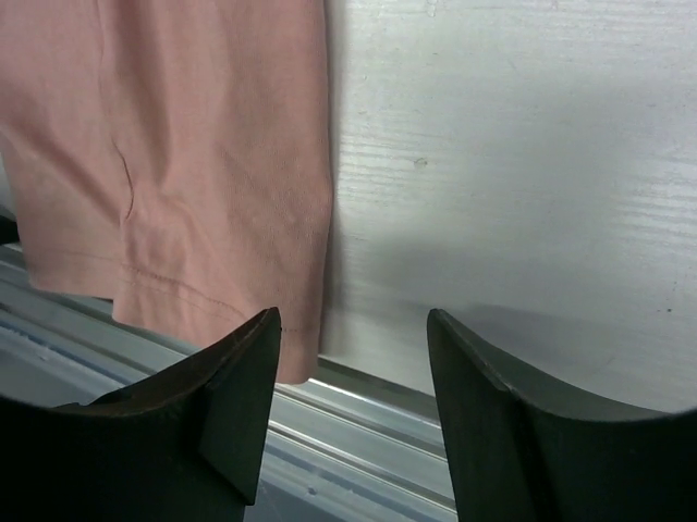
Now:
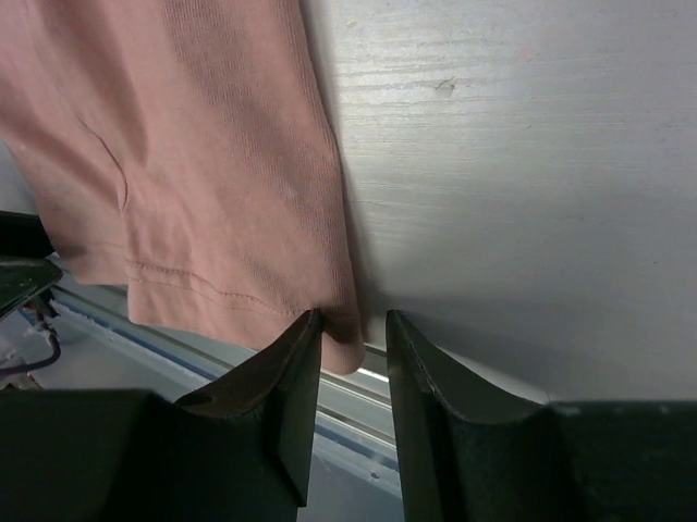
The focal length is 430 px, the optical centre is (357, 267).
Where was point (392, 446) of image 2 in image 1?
[336, 460]
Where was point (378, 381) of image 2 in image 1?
[333, 392]
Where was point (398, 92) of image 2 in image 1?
[388, 161]
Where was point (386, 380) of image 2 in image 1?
[342, 390]
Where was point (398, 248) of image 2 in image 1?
[368, 274]
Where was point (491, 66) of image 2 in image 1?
[453, 155]
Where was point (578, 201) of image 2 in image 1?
[500, 248]
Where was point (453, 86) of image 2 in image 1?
[426, 162]
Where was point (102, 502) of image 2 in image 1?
on the gripper
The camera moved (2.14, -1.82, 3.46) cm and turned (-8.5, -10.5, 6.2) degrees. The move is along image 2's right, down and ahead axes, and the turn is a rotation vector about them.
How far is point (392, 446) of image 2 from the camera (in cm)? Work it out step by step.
Same point in image 1: (336, 460)
Lens distortion: small
Corrected for the turn = (336, 460) rotated by (8.5, 10.5, -6.2) degrees = (431, 386)
Shift in y = 386 - 446 = -60 px
Pixels from centre = 386 - 267 = 119 px
Depth = (focal length · move down - pixels from centre · move ahead) / shift = (430 · (-1.82) - 119 · 3.46) / (-60) = (-782.6 - 411.74) / (-60) = -1194.34 / (-60) = 19.9 cm
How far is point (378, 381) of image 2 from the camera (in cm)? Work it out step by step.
Same point in image 1: (333, 392)
Lens distortion: small
Corrected for the turn = (333, 392) rotated by (8.5, 10.5, -6.2) degrees = (422, 324)
Shift in y = 324 - 381 = -57 px
Pixels from centre = 324 - 267 = 57 px
Depth = (focal length · move down - pixels from centre · move ahead) / shift = (430 · (-1.82) - 57 · 3.46) / (-57) = (-782.6 - 197.22) / (-57) = -979.82 / (-57) = 17.2 cm
